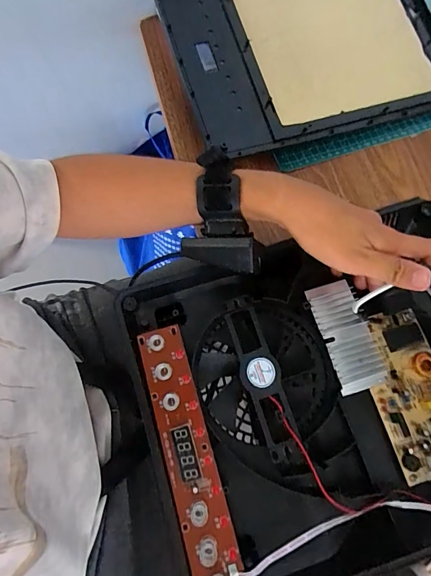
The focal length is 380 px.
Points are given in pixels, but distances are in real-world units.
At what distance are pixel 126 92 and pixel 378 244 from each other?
2.029 ft

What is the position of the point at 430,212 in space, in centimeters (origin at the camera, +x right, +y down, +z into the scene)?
(21.6, -8.0, 39.0)

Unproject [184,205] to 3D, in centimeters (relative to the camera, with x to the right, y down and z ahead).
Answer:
(-2.7, -7.2, 31.8)

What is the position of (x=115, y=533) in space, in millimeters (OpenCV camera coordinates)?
(-117, 278, 477)

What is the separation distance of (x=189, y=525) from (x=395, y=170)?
1.396 ft

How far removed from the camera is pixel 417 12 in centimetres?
48.4

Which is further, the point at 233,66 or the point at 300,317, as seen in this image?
the point at 233,66

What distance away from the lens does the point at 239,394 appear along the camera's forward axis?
38.0cm

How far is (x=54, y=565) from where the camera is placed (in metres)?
0.337

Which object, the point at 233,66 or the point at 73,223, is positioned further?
the point at 233,66

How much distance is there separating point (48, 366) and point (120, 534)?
236 mm

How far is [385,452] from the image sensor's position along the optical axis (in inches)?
14.76

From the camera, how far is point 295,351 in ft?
1.286

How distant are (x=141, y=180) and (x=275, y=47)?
0.279 m

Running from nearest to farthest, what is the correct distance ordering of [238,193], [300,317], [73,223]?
[238,193]
[73,223]
[300,317]

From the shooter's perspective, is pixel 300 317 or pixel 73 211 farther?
pixel 300 317

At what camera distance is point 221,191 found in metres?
0.302

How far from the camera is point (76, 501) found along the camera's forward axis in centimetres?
39.1

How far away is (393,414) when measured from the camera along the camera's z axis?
1.224 feet

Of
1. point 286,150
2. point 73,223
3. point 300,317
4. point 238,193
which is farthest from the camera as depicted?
point 286,150

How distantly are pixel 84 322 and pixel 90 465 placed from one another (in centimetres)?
21.0

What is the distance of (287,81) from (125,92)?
0.406 m

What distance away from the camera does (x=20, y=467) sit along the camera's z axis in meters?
0.321
